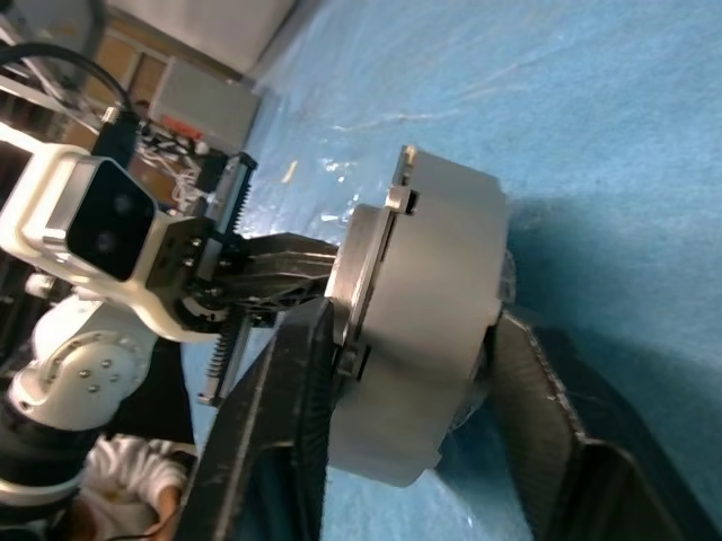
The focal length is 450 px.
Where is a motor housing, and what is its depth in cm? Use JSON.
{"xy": [436, 338], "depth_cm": 8.8}
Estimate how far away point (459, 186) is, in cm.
10.5
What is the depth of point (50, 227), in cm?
15.8
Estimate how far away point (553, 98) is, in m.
0.15
